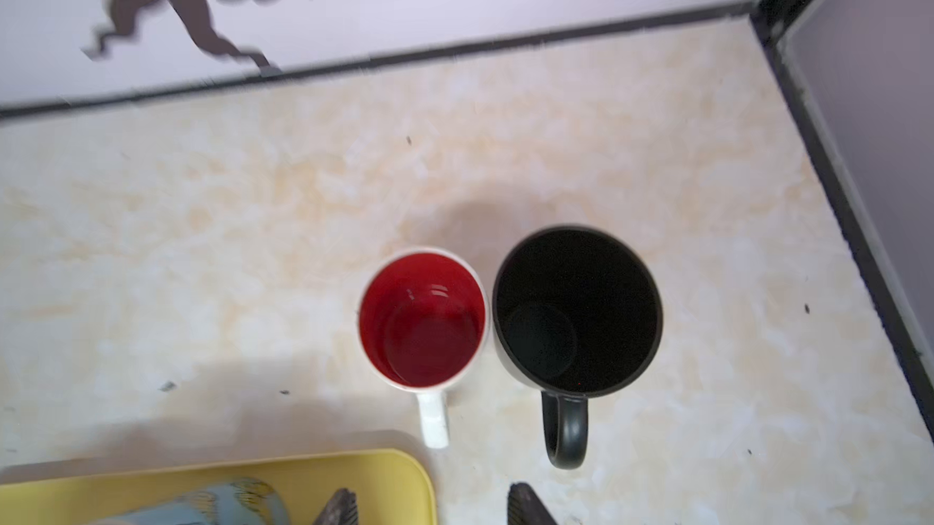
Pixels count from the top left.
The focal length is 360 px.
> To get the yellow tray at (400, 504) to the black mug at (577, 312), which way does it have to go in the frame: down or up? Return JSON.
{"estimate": "up"}
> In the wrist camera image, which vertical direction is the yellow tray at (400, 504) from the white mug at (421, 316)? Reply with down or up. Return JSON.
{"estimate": "down"}
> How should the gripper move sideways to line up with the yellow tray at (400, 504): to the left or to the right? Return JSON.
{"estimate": "left"}
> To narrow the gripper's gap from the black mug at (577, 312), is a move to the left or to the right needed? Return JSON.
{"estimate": "right"}
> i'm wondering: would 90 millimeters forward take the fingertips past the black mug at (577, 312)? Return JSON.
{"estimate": false}
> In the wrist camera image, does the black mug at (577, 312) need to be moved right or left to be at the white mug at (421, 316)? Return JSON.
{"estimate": "left"}
